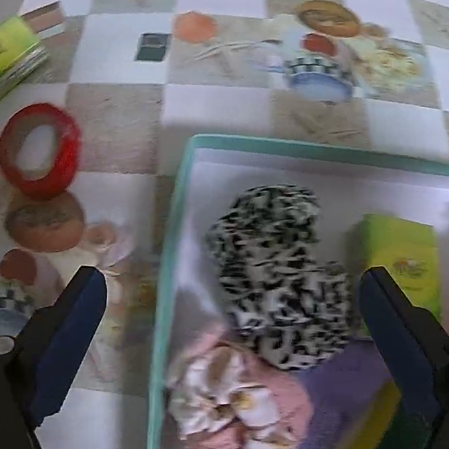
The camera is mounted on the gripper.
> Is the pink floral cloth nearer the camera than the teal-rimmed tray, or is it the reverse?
The pink floral cloth.
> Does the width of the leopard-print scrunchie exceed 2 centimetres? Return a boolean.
True
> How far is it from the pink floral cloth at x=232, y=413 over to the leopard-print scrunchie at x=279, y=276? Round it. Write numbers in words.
Six centimetres.
